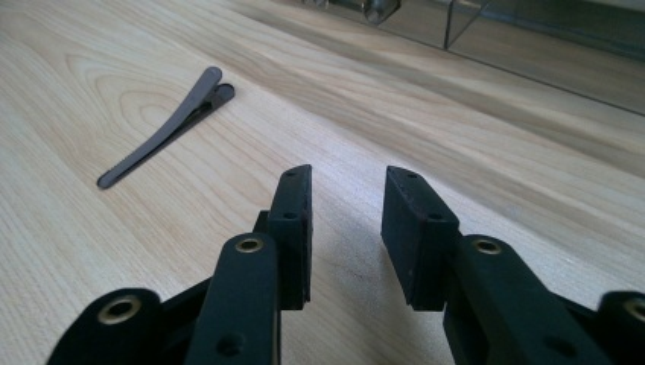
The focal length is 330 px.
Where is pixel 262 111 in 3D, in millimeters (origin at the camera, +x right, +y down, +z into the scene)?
(-29, -34, 162)

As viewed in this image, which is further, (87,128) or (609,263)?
(87,128)

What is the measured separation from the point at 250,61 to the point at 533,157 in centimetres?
14.8

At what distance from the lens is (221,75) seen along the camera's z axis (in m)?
0.169

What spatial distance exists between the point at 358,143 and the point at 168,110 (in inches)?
4.08

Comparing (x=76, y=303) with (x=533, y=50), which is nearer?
(x=76, y=303)

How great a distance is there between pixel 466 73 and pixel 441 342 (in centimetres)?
12.0

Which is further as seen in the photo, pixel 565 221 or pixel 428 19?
pixel 428 19

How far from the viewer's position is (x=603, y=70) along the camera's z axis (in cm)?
14.5

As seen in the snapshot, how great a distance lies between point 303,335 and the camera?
0.103 meters

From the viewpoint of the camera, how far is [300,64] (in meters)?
0.178

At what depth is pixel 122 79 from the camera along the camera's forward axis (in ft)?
0.644

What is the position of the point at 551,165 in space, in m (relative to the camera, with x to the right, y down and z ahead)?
(0.086, -0.006, 0.123)

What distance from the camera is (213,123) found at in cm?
16.2

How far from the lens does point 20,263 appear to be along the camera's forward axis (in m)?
0.133

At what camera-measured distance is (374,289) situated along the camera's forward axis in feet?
0.353

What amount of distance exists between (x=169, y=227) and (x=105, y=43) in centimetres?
17.0

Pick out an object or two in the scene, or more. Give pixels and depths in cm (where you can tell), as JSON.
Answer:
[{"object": "smoky see-through box", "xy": [533, 38]}, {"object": "dark slim hair clip", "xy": [163, 137], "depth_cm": 16.2}]
